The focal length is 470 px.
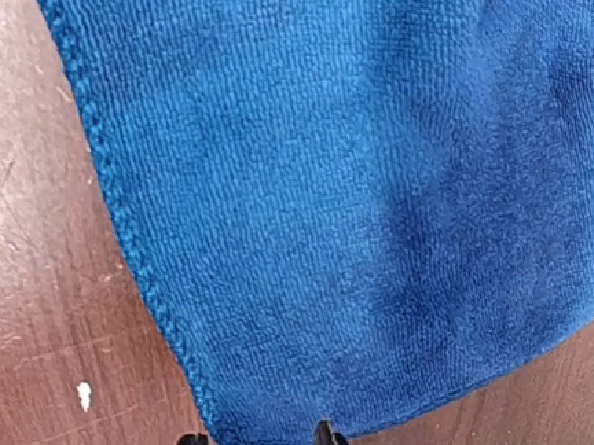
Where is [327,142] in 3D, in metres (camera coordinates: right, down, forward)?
(0.007, -0.017, 0.096)

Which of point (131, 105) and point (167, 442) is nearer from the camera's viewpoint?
point (131, 105)

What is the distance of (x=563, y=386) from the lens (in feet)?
0.456

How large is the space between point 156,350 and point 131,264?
2.3 cm

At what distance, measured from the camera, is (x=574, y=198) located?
112 mm

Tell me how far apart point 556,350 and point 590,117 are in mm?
74

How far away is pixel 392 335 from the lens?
114 mm

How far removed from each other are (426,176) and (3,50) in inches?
3.76

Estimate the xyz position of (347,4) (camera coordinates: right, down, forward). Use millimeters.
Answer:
(11, -44, 88)

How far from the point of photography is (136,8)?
7.9 cm

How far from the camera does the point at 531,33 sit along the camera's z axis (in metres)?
0.098

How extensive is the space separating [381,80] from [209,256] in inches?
2.05

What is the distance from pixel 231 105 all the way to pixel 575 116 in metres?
0.087

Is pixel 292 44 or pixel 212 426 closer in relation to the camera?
pixel 292 44

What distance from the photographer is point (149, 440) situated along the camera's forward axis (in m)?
0.109

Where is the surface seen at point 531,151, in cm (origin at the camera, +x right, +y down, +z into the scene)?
(5.9, -1.7, 10.7)

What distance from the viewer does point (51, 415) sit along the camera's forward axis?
4.00 inches

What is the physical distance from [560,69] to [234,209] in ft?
0.289

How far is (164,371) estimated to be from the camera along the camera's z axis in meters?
0.104

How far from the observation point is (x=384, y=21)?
0.297 ft

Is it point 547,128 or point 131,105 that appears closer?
point 131,105
